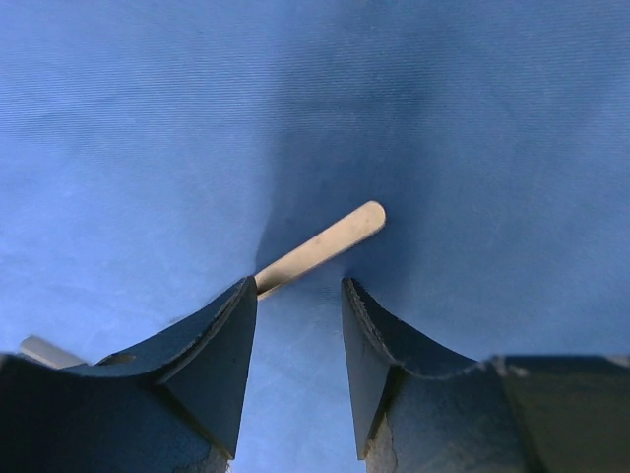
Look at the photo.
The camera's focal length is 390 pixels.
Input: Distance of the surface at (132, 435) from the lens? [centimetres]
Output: About 5.6 cm.
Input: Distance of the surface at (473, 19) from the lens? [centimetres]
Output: About 9.3 cm.
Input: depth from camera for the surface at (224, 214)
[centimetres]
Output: About 14.1 cm.
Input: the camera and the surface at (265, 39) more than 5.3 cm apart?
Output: Yes.
